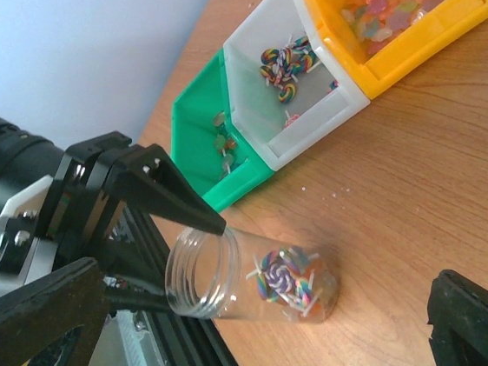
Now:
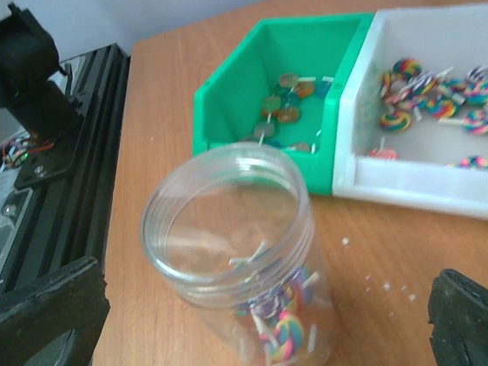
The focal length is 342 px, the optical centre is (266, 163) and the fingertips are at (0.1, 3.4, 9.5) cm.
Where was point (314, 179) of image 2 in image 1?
[260, 172]
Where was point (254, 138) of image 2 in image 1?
[225, 171]
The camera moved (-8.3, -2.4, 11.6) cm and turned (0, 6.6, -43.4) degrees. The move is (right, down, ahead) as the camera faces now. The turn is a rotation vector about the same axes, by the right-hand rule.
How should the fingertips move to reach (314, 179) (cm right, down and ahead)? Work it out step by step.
Match in image 1: (260, 172)
Lens distortion: small
Without the rotation = (260, 172) rotated by (0, -6.6, 43.4) degrees = (219, 151)
Disparity in x = 219 - 314 = -95 px
Pixels from centre = 219 - 266 = -47 px
Depth = (focal length * move right - pixels from centre * move ahead) / disparity = (342 * (-8.3) - (-47) * 11.6) / (-95) = (-2838.6 - (-545.2)) / (-95) = -2293.4 / (-95) = 24.1 cm
Right of the camera = (x - centre x) * depth / focal length = (314 - 266) * 24.1 / 342 = 3.4 cm
Down from the camera = (y - centre y) * depth / focal length = (179 - 163) * 24.1 / 342 = 1.1 cm
From the fingertips = (right, down, depth) - fingertips = (3.4, 1.1, 24.1) - (0.1, 3.4, 9.5) = (3.3, -2.3, 14.6) cm
Between the fingers? no
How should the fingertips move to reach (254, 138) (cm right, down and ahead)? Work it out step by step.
Match in image 1: (225, 171)
Lens distortion: small
Without the rotation = (225, 171) rotated by (0, -6.6, 43.4) degrees = (194, 126)
Disparity in x = 194 - 254 = -60 px
Pixels from centre = 194 - 266 = -72 px
Depth = (focal length * move right - pixels from centre * move ahead) / disparity = (342 * (-8.3) - (-72) * 11.6) / (-60) = (-2838.6 - (-835.2)) / (-60) = -2003.4 / (-60) = 33.4 cm
Right of the camera = (x - centre x) * depth / focal length = (254 - 266) * 33.4 / 342 = -1.2 cm
Down from the camera = (y - centre y) * depth / focal length = (138 - 163) * 33.4 / 342 = -2.4 cm
From the fingertips = (right, down, depth) - fingertips = (-1.2, -2.4, 33.4) - (0.1, 3.4, 9.5) = (-1.3, -5.8, 23.9) cm
Between the fingers? no
